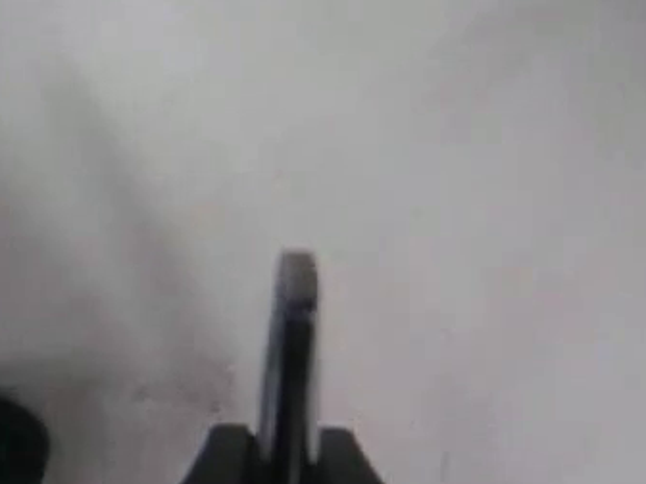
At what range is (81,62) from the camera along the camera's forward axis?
4.82 inches

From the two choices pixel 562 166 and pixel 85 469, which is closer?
pixel 85 469

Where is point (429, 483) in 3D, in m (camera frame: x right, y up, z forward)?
(0.019, -0.043, 0.171)

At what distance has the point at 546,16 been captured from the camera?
0.151m

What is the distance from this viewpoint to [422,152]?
5.85 inches

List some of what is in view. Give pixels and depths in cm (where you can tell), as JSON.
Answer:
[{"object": "thin steel utensil", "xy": [295, 292]}, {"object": "table", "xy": [566, 125], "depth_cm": 15.9}]

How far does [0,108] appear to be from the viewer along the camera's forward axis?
12.0 centimetres

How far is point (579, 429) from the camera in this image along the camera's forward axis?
0.183 m

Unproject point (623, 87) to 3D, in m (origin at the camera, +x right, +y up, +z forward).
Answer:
(0.049, 0.025, 0.162)

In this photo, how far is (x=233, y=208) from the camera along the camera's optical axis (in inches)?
5.42

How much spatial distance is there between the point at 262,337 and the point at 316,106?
36 mm

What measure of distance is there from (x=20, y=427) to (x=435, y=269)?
0.228 ft

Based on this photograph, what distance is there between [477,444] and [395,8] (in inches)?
3.14

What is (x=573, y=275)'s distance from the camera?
0.170 m

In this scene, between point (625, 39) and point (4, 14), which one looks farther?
point (625, 39)

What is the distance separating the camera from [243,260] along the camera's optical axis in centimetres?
14.1

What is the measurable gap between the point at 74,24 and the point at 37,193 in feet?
0.075

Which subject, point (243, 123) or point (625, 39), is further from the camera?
point (625, 39)
